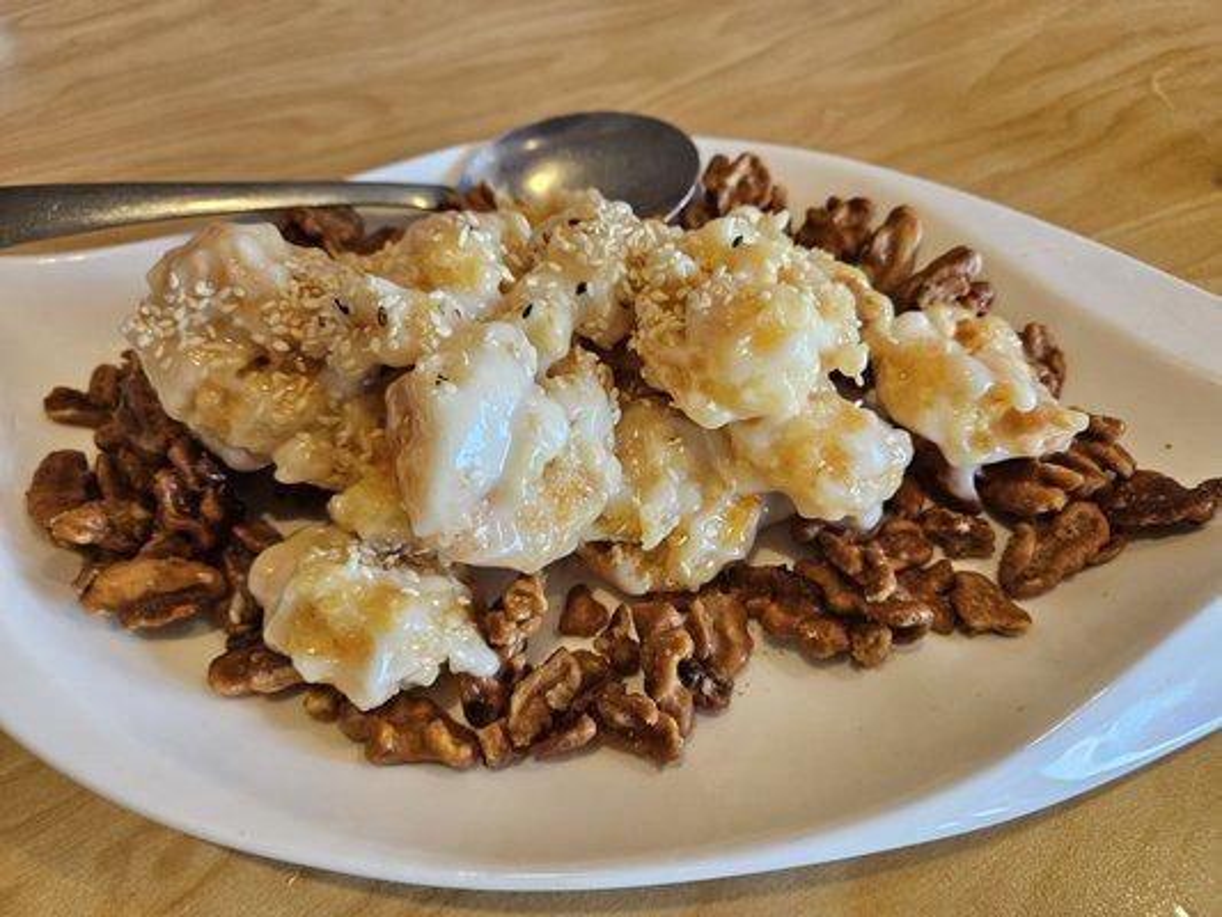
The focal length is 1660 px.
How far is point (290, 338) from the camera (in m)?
0.343
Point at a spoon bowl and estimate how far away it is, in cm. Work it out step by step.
Location: (592, 161)
Edge pixels: (471, 159), (698, 163)
Size in the image = √((698 − 471)² + (163 − 159)²) = 227 px
Actual size ≈ 5.9 cm
Distance = focal length × actual size ÷ size in the image = 1660 × 5.9 ÷ 227 = 43.1 cm
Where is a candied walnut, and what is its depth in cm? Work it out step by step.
Location: (154, 590)
Edge pixels: (81, 597), (225, 585)
Size in the image = √((225 − 81)² + (597 − 585)²) = 144 px
Actual size ≈ 2.9 cm
Distance = focal length × actual size ÷ size in the image = 1660 × 2.9 ÷ 144 = 33.4 cm
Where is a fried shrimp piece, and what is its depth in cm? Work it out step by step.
Location: (278, 349)
Edge pixels: (138, 308), (381, 381)
Size in the image = √((381 − 138)² + (381 − 308)²) = 254 px
Actual size ≈ 5.2 cm
Distance = focal length × actual size ÷ size in the image = 1660 × 5.2 ÷ 254 = 34.0 cm
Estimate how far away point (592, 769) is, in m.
0.319
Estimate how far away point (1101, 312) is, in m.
0.367
